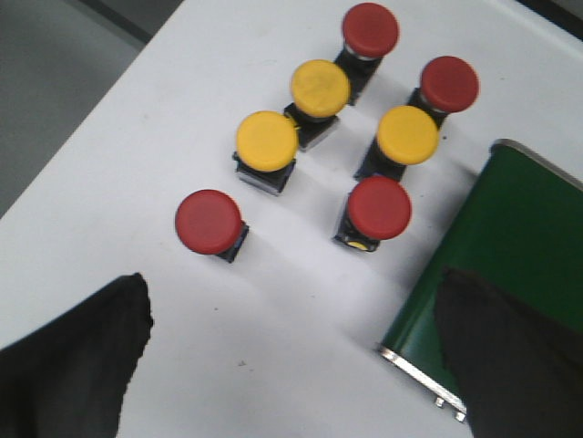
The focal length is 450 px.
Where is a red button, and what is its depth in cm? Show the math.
Position in the image: (379, 204)
Edge pixels: (356, 185), (402, 231)
Size in the image = √((402 - 356)² + (231 - 185)²) = 65 px
Real size ≈ 3.8 cm
Distance from the camera = focal length × real size / size in the image = 450 × 3.8 / 65 = 26.3 cm
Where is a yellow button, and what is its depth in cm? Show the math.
Position in the image: (321, 86)
Edge pixels: (291, 88), (349, 88)
Size in the image = 349 - 291 = 58 px
Real size ≈ 3.6 cm
Distance from the camera = focal length × real size / size in the image = 450 × 3.6 / 58 = 27.9 cm
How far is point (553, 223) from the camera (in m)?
0.274
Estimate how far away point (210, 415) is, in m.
0.302
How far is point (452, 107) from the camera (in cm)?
28.2
